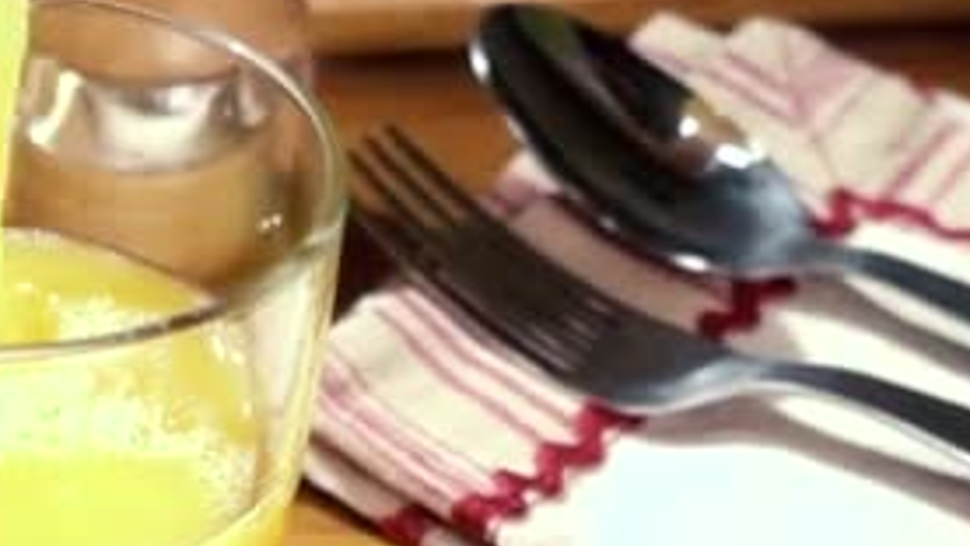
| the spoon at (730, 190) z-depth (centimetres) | 54.1 |
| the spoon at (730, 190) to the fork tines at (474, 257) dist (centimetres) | 4.1 |
